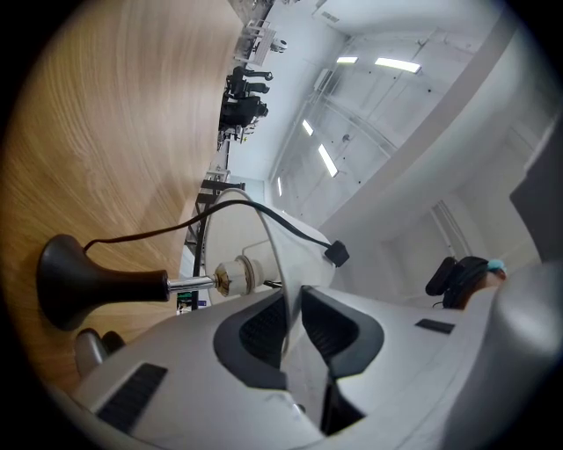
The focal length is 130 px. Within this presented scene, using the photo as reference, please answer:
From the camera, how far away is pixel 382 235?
203.1 cm

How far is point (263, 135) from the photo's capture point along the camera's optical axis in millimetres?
5319

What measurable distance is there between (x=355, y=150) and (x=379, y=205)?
2.569 metres

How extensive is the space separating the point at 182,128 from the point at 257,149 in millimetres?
6433

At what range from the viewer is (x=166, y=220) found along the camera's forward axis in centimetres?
35.2

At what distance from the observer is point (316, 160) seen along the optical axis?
464.4 centimetres

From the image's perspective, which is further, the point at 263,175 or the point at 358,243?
the point at 263,175

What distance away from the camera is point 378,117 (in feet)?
6.720

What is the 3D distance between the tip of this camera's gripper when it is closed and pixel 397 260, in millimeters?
2875

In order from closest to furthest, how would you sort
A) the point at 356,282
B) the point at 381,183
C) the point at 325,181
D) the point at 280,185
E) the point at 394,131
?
1. the point at 381,183
2. the point at 394,131
3. the point at 356,282
4. the point at 325,181
5. the point at 280,185

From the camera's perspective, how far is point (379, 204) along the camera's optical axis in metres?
1.302

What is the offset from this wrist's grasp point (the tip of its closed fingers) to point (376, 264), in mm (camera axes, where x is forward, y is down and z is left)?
(2273, 789, -1887)

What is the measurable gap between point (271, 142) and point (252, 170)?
1.781 m

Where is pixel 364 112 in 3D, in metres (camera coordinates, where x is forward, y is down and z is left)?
(2.387, -2.750, -1.958)

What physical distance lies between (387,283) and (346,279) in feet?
3.573

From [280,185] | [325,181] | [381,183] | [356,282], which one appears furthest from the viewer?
[280,185]

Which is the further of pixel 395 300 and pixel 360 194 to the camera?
pixel 395 300

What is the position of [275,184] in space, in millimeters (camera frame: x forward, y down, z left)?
(6649, -2041, 462)

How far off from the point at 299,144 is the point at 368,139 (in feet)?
12.179

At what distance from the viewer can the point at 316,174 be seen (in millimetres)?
4628

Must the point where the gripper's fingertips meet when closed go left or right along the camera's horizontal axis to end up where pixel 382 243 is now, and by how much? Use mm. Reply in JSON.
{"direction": "right", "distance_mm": 1943}

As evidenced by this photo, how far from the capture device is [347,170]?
132.52 inches

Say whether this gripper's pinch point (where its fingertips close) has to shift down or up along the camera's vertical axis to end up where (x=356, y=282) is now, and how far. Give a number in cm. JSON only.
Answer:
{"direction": "down", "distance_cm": 132.7}

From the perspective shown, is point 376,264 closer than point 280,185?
Yes

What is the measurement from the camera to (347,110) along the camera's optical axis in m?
2.899

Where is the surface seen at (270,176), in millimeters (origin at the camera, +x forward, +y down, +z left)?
(7132, -2655, 795)

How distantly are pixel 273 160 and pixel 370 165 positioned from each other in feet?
16.120
